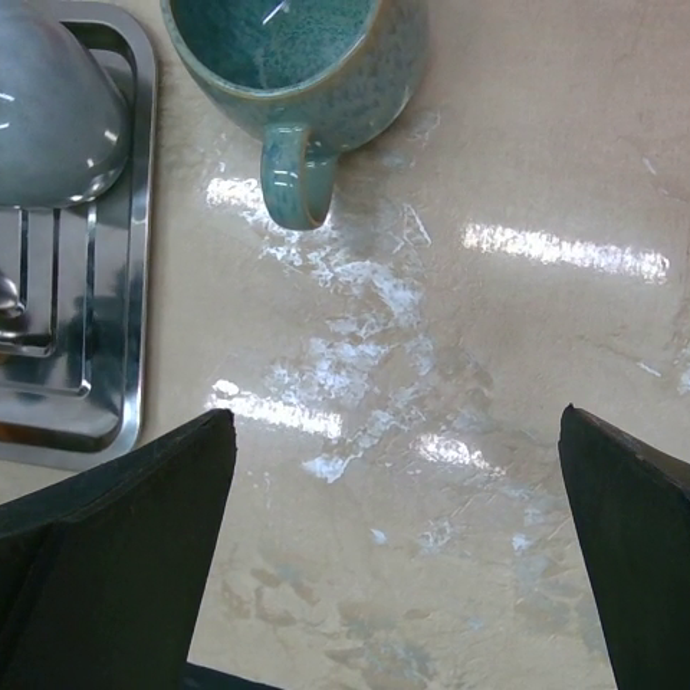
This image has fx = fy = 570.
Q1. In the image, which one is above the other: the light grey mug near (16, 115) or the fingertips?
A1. The light grey mug near (16, 115) appears above the fingertips in the image.

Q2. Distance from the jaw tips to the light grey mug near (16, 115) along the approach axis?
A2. The light grey mug near (16, 115): 6 in.

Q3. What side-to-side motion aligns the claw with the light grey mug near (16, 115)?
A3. 6 in to the left, approximately.

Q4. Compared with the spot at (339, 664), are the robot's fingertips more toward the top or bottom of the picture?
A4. The robot's fingertips are nearer the top of the picture than the spot at (339, 664).

